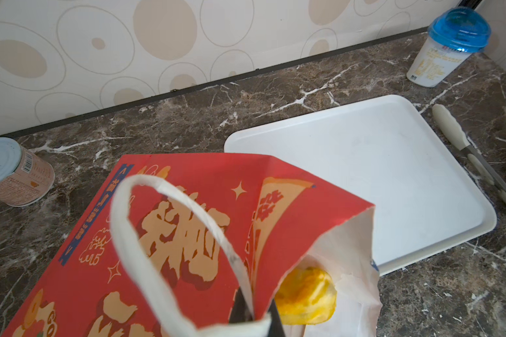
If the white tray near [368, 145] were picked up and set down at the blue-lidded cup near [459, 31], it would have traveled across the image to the right.
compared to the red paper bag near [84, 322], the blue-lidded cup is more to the right in this shot.
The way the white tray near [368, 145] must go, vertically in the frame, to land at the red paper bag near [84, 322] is down.
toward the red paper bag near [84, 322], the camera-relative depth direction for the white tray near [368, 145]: closer
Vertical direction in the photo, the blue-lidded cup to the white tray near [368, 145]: down.
